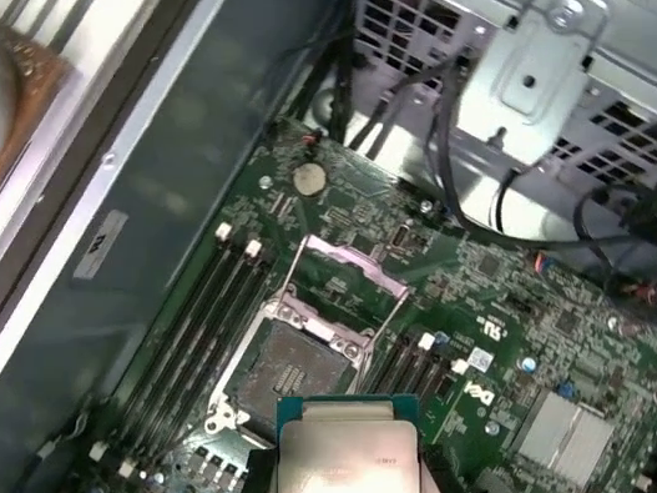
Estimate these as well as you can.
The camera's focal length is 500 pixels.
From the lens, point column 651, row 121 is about 0.244 m away.
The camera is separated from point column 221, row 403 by 0.293 m.
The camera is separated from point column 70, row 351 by 0.219 m.
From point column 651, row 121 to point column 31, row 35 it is 0.384 m.
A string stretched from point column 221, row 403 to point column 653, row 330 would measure 0.268 m.
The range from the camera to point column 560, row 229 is 0.323 m.
